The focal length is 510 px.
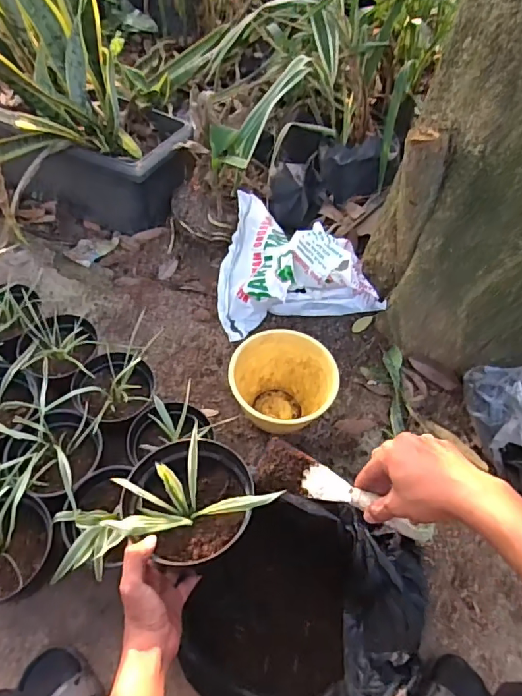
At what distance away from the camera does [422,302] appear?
89.6cm

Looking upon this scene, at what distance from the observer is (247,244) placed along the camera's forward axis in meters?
1.06

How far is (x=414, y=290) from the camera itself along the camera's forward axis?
0.90 m

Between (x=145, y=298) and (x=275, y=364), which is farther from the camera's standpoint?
(x=145, y=298)

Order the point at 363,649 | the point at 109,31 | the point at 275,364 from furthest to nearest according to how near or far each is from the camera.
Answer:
the point at 109,31 > the point at 275,364 > the point at 363,649

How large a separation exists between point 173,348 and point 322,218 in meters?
0.47

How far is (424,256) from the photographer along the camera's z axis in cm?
84.0

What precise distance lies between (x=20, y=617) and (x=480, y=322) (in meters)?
0.81

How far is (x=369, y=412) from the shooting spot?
0.94 m

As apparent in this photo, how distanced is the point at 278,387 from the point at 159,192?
21.02 inches

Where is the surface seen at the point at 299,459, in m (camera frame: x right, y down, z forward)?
(0.044, 0.129, 0.589)

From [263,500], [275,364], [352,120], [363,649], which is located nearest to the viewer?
[263,500]

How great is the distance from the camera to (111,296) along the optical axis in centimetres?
106.9

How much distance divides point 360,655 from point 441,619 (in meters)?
0.15

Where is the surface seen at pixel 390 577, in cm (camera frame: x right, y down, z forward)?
(17.4, 30.9, 68.8)

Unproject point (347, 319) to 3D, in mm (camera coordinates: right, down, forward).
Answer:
(176, -59, 1049)

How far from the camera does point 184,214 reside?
1108 millimetres

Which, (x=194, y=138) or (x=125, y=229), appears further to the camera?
(x=125, y=229)

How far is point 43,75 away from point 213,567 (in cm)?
94.9

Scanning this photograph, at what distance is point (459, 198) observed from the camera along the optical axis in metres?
0.75

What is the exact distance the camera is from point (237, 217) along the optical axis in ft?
3.55

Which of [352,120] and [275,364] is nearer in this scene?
[275,364]

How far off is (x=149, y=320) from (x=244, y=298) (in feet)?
0.65
